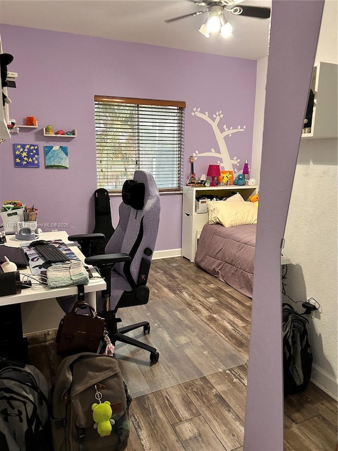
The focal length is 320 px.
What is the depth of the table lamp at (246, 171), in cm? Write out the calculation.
Endpoints: (246, 159), (245, 180)
Real size ≈ 30.1 cm
Size in the image = √((246 − 245)² + (180 − 159)²) = 21 px
Depth = focal length × real size ÷ size in the image = 320 × 30.1 ÷ 21 = 458.7 cm
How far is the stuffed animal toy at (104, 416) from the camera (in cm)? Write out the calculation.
Endpoints: (99, 402), (106, 436)
Real size ≈ 14.6 cm
Size in the image = √((106 − 99)² + (436 − 402)²) = 35 px
Depth = focal length × real size ÷ size in the image = 320 × 14.6 ÷ 35 = 133.5 cm
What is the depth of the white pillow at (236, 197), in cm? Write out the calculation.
Endpoints: (226, 199), (244, 200)
Real size ≈ 25.1 cm
Size in the image = √((244 − 226)² + (200 − 199)²) = 18 px
Depth = focal length × real size ÷ size in the image = 320 × 25.1 ÷ 18 = 446.2 cm
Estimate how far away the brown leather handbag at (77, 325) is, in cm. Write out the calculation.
Endpoints: (80, 300), (80, 352)
Real size ≈ 25.4 cm
Size in the image = 352 − 300 = 52 px
Depth = focal length × real size ÷ size in the image = 320 × 25.4 ÷ 52 = 156.3 cm
